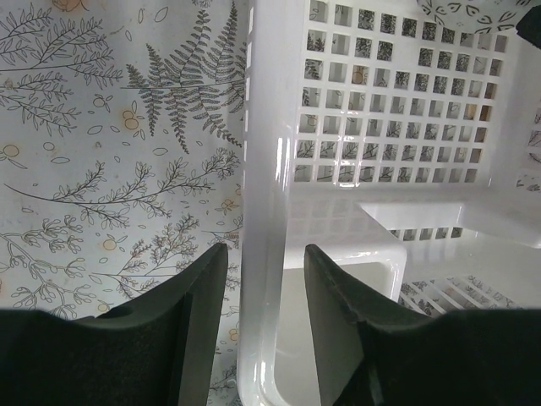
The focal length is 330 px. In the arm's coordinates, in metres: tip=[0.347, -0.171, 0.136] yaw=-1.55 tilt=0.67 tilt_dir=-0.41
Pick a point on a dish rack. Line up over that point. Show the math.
Dish rack: at (393, 123)
Where the gripper would land: (264, 249)
Error right in the picture ≈ 0.150 m
Error up in the picture ≈ 0.053 m
Picture right, in the arm's axes = (cos(yaw), sin(yaw)) = (cos(-1.55), sin(-1.55)) = (0.021, -1.000)
Picture up, in the arm's axes = (-sin(yaw), cos(yaw)) = (1.000, 0.021)
Move = error right × picture right + error up × picture up = 0.150 × (0.021, -1.000) + 0.053 × (1.000, 0.021) = (0.056, -0.149) m
New position = tip + move = (0.347, -0.171) + (0.056, -0.149) = (0.403, -0.320) m
Distance to move = √(0.056² + (-0.149)²) = 0.159 m
Lined up before moving (within 0.02 m)? 0.159 ≥ 0.02, so no
